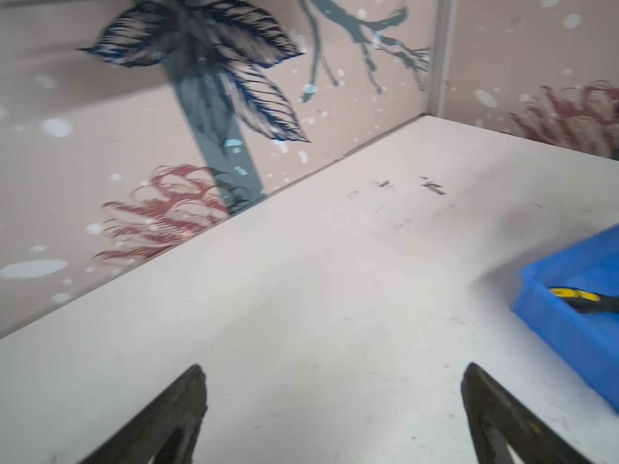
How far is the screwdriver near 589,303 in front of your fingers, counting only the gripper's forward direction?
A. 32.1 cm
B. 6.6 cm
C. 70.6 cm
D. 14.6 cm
D
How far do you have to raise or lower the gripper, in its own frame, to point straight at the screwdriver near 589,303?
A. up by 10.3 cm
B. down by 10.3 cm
B
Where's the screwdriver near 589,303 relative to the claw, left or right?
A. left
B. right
B
